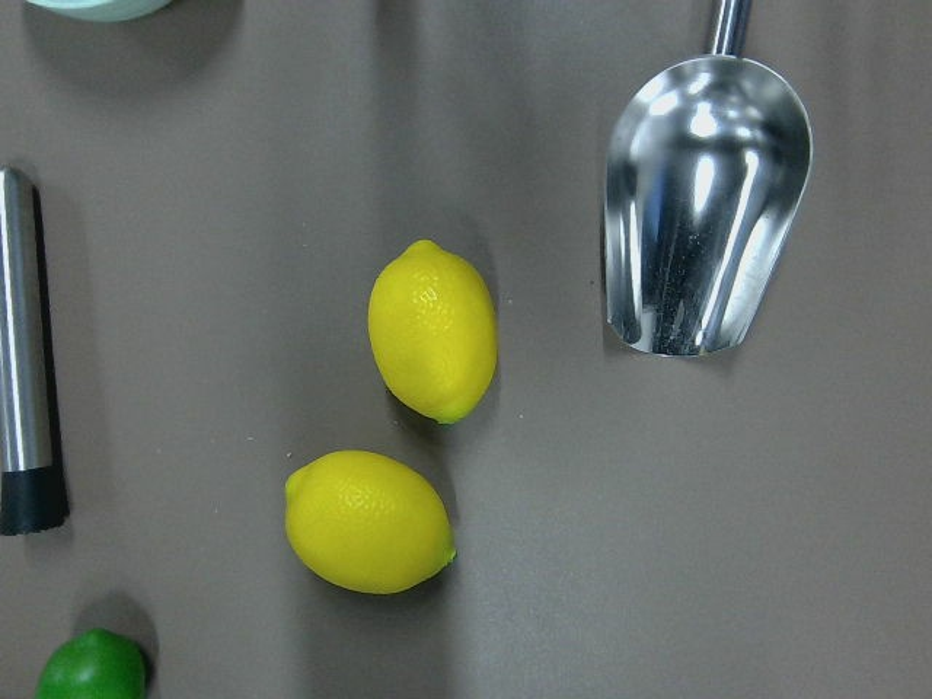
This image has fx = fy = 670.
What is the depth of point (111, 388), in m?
0.39
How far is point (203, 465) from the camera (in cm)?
39.0
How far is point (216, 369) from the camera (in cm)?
38.9
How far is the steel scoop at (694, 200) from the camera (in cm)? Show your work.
Real span ≈ 14.9 cm
Edges: (645, 349), (742, 58)
Span in pixels = √((742 − 645)² + (349 − 58)²) = 307 px
Depth = focal length × real span / span in pixels = 670 × 14.9 / 307 = 32.5 cm
